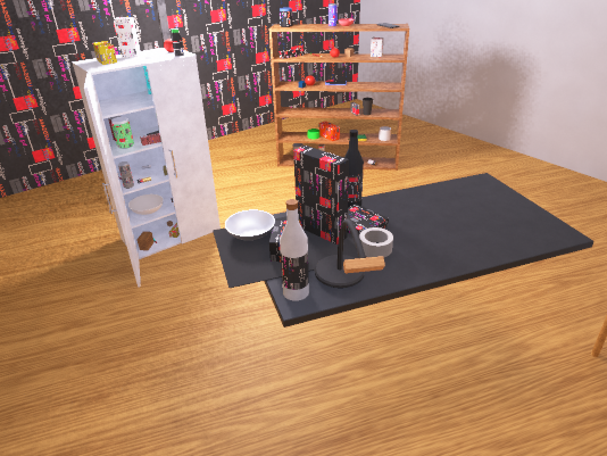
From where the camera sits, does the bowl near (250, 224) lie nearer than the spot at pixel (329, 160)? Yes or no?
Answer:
No
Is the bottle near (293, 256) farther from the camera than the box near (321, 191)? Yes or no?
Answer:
No
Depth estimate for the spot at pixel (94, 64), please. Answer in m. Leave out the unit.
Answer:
2.22
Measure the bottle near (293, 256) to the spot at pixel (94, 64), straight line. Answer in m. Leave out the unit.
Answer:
1.59
